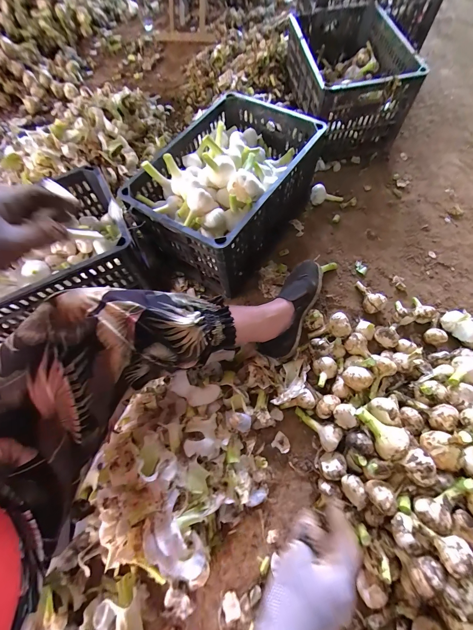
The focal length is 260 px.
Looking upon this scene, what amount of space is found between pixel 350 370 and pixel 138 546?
1.724 ft

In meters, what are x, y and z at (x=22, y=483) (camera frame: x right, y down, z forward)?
(-0.286, 0.226, 0.346)

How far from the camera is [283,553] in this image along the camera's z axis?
29.1 cm

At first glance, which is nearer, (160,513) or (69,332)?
(69,332)

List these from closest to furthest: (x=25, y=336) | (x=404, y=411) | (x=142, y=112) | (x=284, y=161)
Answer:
(x=25, y=336) < (x=404, y=411) < (x=284, y=161) < (x=142, y=112)

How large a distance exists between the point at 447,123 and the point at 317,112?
1.898 ft

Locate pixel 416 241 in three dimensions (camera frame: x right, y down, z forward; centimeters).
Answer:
(51.6, -21.0, 73.9)

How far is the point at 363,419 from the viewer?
1.636ft

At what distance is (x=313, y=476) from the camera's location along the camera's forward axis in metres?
0.553

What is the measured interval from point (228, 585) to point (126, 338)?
524 mm

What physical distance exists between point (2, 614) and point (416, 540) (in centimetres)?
54.0

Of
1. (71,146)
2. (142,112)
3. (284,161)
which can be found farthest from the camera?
(142,112)

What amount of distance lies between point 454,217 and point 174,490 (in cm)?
100.8

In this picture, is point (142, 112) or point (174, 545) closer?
point (174, 545)

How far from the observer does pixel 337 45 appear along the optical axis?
34.76 inches

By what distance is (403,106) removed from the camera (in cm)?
73.8

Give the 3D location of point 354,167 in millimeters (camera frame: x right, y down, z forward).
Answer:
(394, -494, 862)

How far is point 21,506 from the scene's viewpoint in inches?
13.20

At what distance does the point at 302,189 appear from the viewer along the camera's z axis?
725 millimetres

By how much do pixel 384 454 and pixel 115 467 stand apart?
48.6 centimetres

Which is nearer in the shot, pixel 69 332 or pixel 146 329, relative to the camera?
pixel 69 332

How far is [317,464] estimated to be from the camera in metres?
0.545

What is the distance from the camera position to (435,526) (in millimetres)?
406
